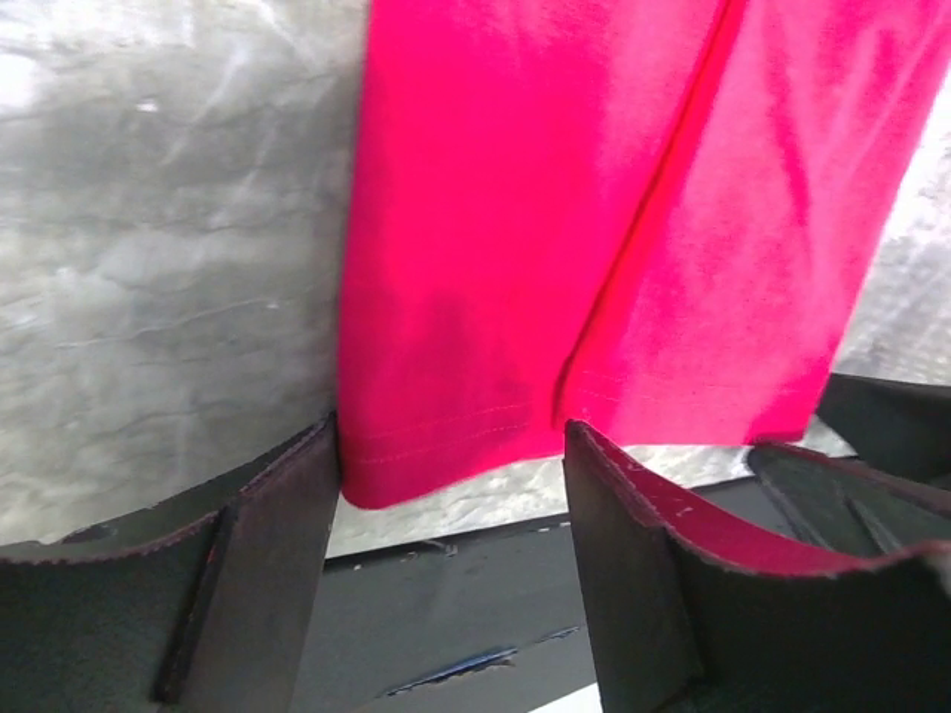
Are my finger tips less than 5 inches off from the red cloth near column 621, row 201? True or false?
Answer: True.
